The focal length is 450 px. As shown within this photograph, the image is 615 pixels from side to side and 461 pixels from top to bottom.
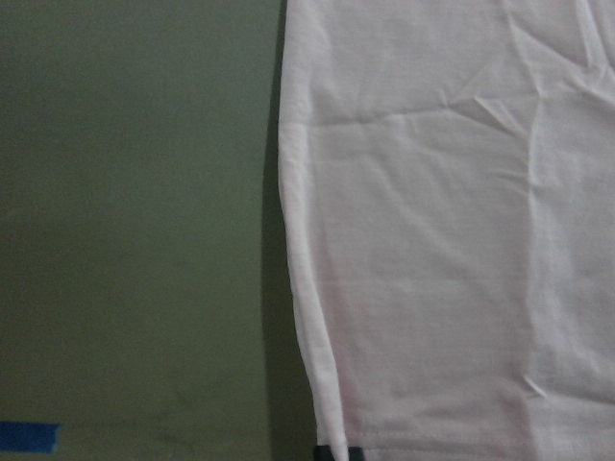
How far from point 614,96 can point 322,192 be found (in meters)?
0.13

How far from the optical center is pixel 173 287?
0.535 ft

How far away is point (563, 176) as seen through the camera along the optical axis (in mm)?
179

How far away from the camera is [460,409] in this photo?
167mm

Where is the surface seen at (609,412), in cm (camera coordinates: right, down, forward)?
(11.6, 6.9, 17.1)

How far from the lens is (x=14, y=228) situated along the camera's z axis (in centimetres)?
16.0

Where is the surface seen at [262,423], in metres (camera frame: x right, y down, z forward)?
(-0.016, 0.068, 0.161)

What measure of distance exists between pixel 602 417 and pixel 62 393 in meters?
0.20

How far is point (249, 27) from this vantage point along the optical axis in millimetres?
176

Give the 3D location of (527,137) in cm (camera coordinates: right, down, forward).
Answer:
(8.8, -3.8, 17.9)

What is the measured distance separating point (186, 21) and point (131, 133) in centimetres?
4.9

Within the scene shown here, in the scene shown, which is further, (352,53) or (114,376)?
(352,53)

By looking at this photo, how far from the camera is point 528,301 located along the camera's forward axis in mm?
173

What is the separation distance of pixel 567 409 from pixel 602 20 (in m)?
0.16

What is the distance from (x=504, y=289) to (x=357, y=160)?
0.247ft

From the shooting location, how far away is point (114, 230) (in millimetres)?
163

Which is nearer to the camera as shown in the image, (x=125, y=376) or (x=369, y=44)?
(x=125, y=376)

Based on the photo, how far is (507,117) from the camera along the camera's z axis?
18.0 cm

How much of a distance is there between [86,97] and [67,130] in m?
0.01

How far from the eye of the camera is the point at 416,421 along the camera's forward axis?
0.17 meters
